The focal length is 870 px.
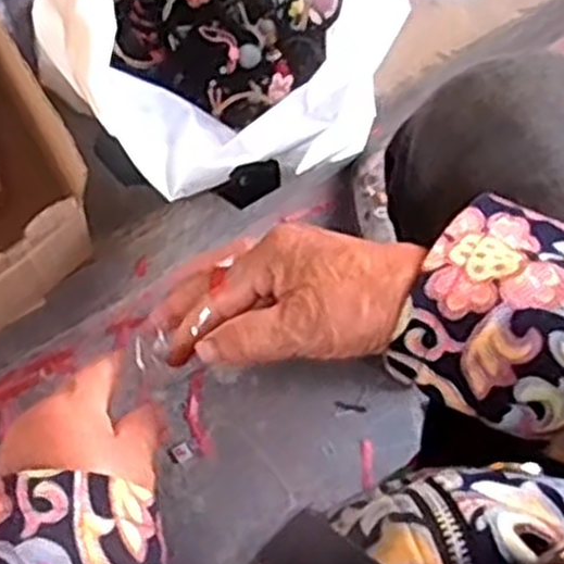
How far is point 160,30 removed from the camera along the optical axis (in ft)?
2.270

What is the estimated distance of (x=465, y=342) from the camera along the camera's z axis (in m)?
0.378

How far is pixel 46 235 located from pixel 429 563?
0.320 metres

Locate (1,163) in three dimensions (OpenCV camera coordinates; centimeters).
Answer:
(-22.9, -9.6, 68.4)

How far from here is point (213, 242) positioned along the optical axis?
84.9 cm

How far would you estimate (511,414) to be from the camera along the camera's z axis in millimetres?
392

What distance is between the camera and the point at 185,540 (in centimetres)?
82.2

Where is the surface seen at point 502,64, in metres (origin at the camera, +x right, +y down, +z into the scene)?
(0.115, -0.114, 0.458)

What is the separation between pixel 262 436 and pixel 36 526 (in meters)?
0.519

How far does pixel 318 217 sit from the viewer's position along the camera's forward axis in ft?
2.997

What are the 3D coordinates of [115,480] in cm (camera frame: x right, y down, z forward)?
(-7.1, 8.4, 36.9)

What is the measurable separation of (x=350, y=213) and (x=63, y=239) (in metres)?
0.412

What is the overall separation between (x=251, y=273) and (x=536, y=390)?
0.435ft

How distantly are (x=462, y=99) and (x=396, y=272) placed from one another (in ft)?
0.427

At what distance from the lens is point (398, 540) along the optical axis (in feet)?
1.040

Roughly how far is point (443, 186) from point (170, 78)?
1.019 feet

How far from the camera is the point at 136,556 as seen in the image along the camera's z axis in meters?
0.364

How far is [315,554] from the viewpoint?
29.6 centimetres
